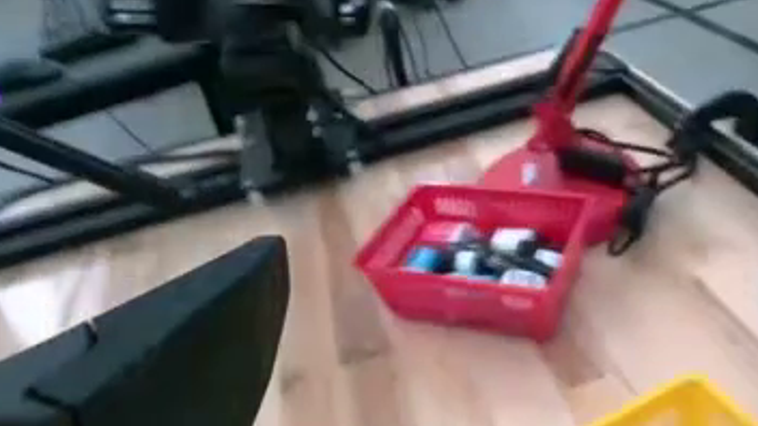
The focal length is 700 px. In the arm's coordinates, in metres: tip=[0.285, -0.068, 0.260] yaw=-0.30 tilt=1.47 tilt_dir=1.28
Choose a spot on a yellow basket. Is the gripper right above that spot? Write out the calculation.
Yellow basket: pixel (685, 424)
Spot straight below the gripper: below the image
Gap right in the image ≈ 0.064 m
Gap up in the image ≈ 0.168 m
Image right, in the arm's axes = (cos(yaw), sin(yaw)) = (cos(-0.30), sin(-0.30)) = (0.955, -0.296)
Image up, in the arm's axes = (-sin(yaw), cos(yaw)) = (0.296, 0.955)
Move = gap right · image right + gap up · image up = 0.064 · (0.955, -0.296) + 0.168 · (0.296, 0.955) = (0.111, 0.141) m
Goal = tip + move = (0.285, -0.068) + (0.111, 0.141) = (0.396, 0.073) m
Distance to move = √(0.111² + 0.141²) = 0.179 m
Lined up (within 0.02 m)? 0.179 ≥ 0.02, so no
